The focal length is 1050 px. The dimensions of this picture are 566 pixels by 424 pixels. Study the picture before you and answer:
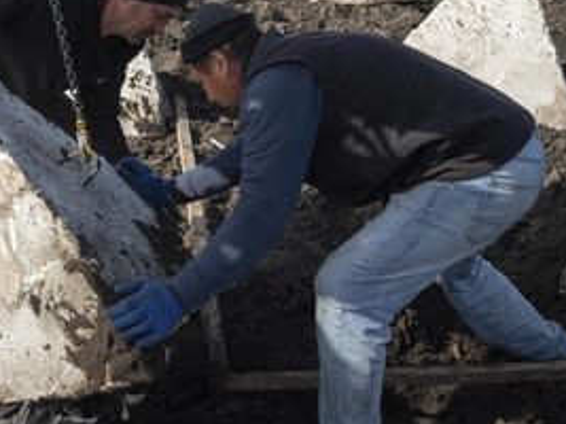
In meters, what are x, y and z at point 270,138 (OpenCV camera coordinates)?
(-0.04, -0.20, 2.91)

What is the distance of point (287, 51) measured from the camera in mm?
3005

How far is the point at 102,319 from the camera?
3.07 metres

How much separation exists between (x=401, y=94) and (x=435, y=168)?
25 centimetres

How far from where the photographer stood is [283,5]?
29.2 ft

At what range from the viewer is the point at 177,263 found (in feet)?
12.7

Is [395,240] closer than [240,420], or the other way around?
[395,240]

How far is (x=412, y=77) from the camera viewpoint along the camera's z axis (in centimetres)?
318

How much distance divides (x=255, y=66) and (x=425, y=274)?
82 cm

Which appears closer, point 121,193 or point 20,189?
point 20,189

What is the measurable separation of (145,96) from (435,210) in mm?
3287

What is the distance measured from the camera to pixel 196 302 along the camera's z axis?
298cm

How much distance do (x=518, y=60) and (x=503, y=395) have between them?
293cm

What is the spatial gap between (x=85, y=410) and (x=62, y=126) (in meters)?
1.73

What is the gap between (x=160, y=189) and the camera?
4039 mm

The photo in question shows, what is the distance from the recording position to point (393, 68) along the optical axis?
3155 millimetres

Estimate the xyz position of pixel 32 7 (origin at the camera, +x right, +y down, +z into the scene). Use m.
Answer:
(-1.01, -0.83, 4.17)

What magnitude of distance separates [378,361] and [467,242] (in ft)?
1.53

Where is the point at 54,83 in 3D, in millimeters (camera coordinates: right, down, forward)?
(-971, -545, 4395)

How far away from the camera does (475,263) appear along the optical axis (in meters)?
3.84
